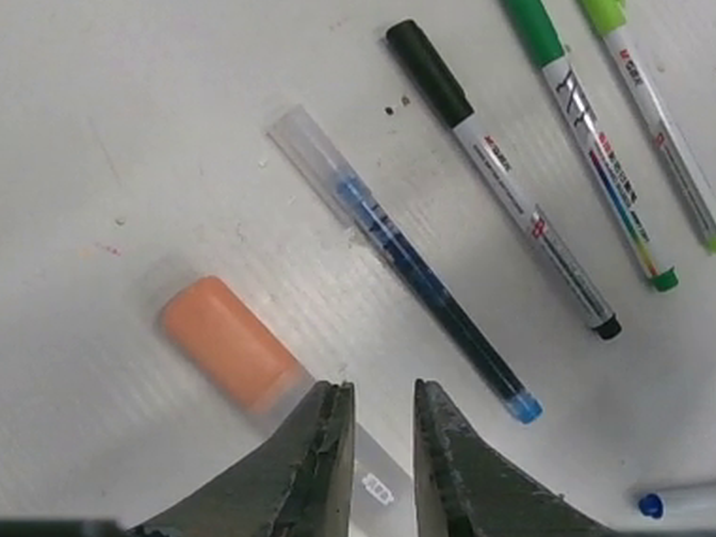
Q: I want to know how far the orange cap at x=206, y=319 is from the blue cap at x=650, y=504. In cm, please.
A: About 18 centimetres.
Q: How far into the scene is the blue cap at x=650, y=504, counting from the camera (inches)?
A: About 11 inches.
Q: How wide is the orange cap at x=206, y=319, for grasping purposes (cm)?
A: About 2 centimetres.
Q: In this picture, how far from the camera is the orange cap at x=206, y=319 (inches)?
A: About 9 inches.
